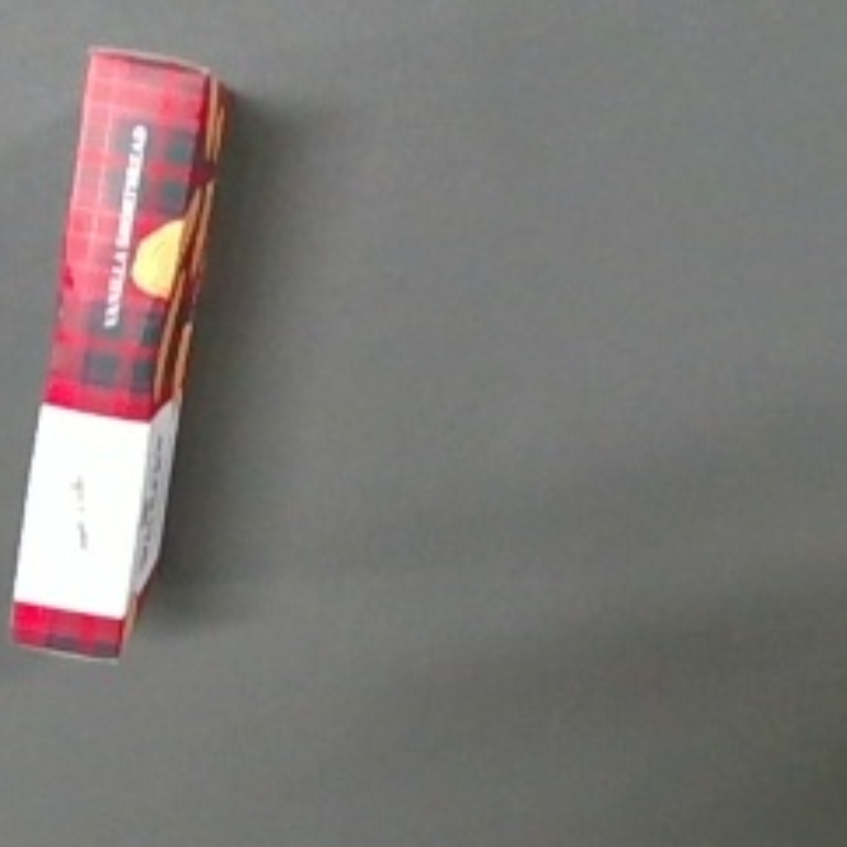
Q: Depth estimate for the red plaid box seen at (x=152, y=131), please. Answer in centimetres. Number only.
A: 44.8
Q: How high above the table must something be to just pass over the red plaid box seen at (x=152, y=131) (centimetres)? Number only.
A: 10.8
